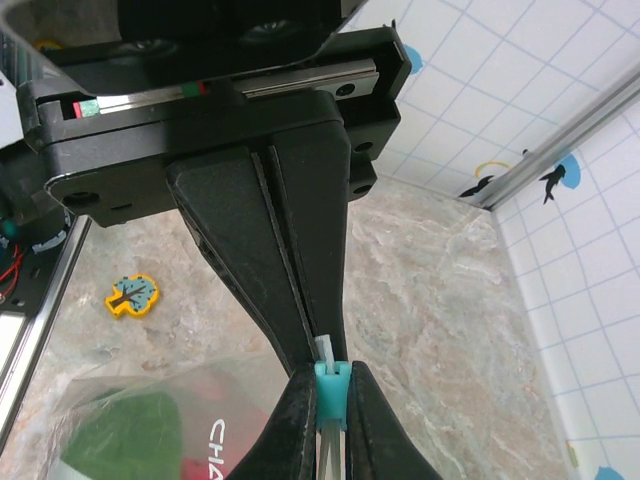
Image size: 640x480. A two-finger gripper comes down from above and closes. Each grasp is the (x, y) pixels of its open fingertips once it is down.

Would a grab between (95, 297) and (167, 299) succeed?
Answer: Yes

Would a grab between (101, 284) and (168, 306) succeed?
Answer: Yes

